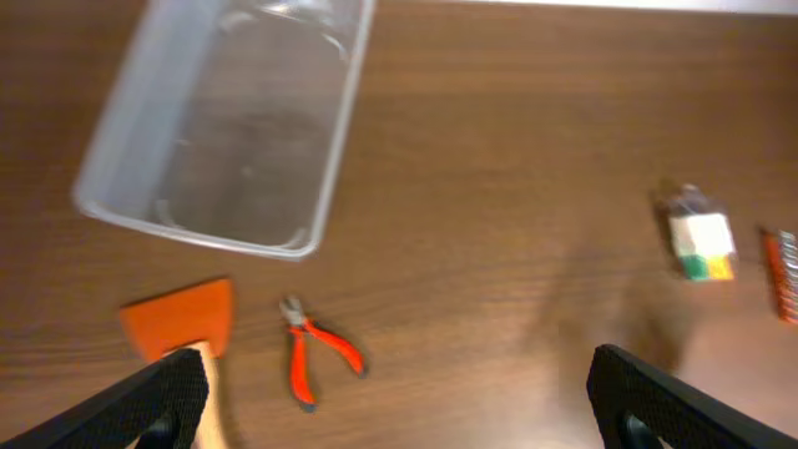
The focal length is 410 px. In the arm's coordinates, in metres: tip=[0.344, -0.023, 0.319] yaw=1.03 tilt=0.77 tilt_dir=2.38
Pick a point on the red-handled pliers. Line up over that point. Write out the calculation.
Red-handled pliers: pixel (301, 324)
Spot straight below the gripper: (330, 349)
Offset right in the picture ~ -0.030 m
Offset up in the picture ~ 0.023 m
Picture right, in the arm's axes = (cos(yaw), sin(yaw)) = (cos(1.03), sin(1.03)) = (0.515, 0.857)
Picture up, in the arm's axes = (-sin(yaw), cos(yaw)) = (-0.857, 0.515)
Move = offset right * picture right + offset up * picture up = -0.030 * (0.515, 0.857) + 0.023 * (-0.857, 0.515) = (-0.035, -0.014) m
Goal = tip + move = (0.344, -0.023) + (-0.035, -0.014) = (0.309, -0.037) m
Length of the move = sqrt((-0.035)**2 + (-0.014)**2) = 0.038 m
Lined up before moving (within 0.02 m)? 0.038 >= 0.02, so no
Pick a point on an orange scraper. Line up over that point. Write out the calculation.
Orange scraper: pixel (181, 319)
Spot straight below the gripper: (330, 349)
Offset right in the picture ~ -0.140 m
Offset up in the picture ~ 0.024 m
Picture right, in the arm's axes = (cos(yaw), sin(yaw)) = (cos(1.03), sin(1.03)) = (0.515, 0.857)
Picture up, in the arm's axes = (-sin(yaw), cos(yaw)) = (-0.857, 0.515)
Move = offset right * picture right + offset up * picture up = -0.140 * (0.515, 0.857) + 0.024 * (-0.857, 0.515) = (-0.093, -0.108) m
Goal = tip + move = (0.344, -0.023) + (-0.093, -0.108) = (0.251, -0.131) m
Length of the move = sqrt((-0.093)**2 + (-0.108)**2) = 0.143 m
Lined up before moving (within 0.02 m)? 0.143 >= 0.02, so no
